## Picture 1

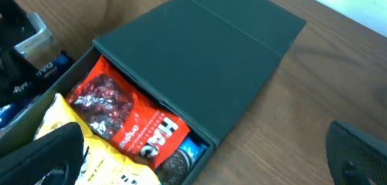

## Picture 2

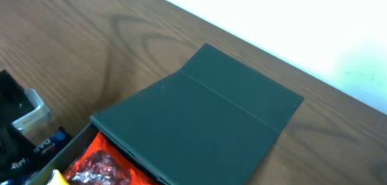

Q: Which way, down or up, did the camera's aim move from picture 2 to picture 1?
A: down
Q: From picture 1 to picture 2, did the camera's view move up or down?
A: up
